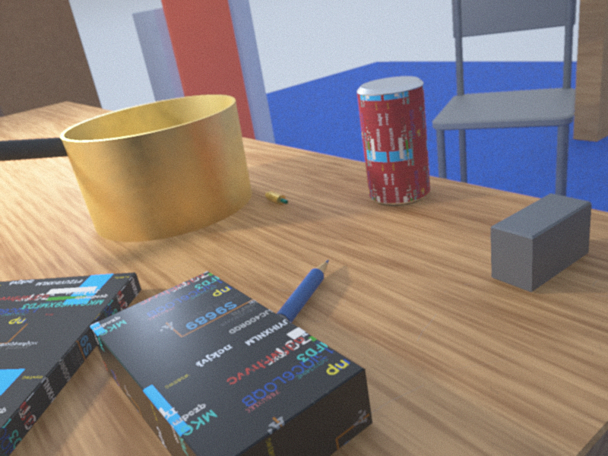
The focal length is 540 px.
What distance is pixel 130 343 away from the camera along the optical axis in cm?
33.4

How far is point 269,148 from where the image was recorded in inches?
33.57

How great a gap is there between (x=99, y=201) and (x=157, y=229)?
7.1 cm

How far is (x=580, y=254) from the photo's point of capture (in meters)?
0.410

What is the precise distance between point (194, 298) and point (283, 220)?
0.710 ft

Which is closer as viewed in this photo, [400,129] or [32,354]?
[32,354]

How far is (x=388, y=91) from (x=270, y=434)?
35.9cm

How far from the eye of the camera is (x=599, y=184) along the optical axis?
2.276m

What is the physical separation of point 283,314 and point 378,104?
0.788 ft

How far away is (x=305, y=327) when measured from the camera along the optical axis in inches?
15.30

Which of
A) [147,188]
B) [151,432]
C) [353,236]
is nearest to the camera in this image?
[151,432]

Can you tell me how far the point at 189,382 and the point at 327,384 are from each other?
76 millimetres

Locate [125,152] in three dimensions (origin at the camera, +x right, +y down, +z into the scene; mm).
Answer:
(-179, -76, 540)

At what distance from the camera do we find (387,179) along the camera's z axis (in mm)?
549

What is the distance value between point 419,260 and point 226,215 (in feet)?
0.806

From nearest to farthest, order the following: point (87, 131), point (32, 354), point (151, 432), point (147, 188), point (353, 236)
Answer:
point (151, 432), point (32, 354), point (353, 236), point (147, 188), point (87, 131)

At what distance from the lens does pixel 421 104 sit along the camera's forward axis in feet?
1.733

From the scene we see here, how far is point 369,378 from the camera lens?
32.8cm

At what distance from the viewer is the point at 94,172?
0.561 metres

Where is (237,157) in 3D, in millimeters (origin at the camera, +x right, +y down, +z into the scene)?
(-76, -80, 616)

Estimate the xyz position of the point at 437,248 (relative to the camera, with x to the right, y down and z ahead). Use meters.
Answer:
(0.115, 0.017, 0.466)

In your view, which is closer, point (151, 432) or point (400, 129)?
point (151, 432)

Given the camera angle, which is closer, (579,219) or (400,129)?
(579,219)
